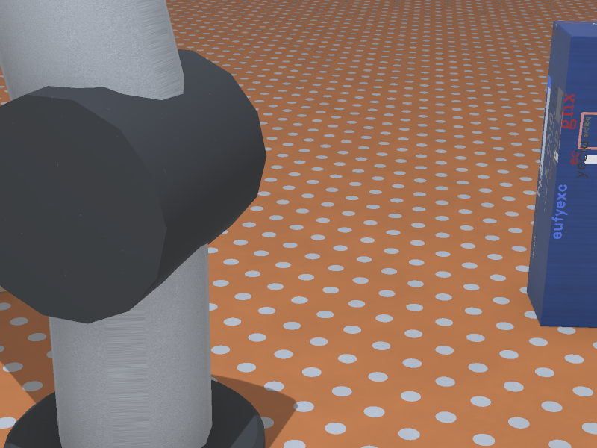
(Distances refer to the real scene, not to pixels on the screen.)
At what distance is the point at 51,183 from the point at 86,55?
59 millimetres

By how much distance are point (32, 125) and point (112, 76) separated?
0.137 feet

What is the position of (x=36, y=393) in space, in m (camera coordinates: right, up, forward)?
(-0.171, -0.111, 0.660)

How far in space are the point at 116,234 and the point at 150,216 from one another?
20mm

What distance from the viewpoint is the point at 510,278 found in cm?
84.0

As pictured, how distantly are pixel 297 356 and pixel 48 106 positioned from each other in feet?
1.077

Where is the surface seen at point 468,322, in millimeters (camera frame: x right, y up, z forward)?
(128, -75, 762)

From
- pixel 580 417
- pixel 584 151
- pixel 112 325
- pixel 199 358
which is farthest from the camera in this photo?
pixel 584 151

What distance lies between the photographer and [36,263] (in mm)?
467

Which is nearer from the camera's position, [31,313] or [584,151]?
[584,151]

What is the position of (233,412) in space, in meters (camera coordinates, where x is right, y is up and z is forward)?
(-0.037, -0.107, 0.574)

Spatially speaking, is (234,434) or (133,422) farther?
(234,434)

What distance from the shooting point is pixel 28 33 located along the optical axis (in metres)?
0.447

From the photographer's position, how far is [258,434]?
1.819 ft

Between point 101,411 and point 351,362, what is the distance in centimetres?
23.9

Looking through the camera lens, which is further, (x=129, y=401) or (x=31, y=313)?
(x=31, y=313)

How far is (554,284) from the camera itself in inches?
29.32

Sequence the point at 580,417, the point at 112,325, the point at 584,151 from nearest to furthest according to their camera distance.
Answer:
the point at 112,325 → the point at 580,417 → the point at 584,151

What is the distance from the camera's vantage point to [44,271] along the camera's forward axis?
46.6cm

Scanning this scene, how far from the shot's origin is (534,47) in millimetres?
1787

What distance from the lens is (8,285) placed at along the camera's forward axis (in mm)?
477

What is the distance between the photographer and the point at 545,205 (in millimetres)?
748

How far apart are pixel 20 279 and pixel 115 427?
9.2 centimetres
